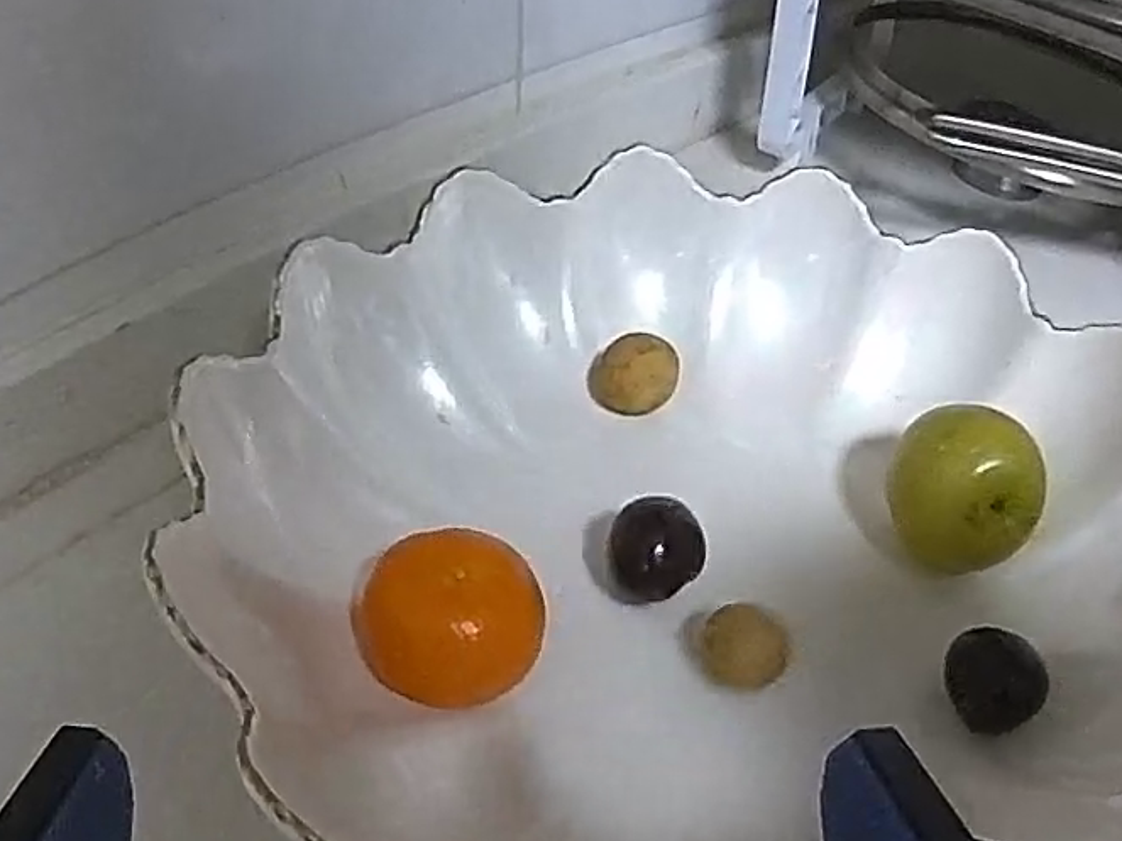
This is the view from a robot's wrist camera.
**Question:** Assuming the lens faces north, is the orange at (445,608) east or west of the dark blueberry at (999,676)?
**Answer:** west

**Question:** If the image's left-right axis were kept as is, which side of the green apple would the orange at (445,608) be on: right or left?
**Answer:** left

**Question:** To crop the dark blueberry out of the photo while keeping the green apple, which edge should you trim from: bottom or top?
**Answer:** bottom

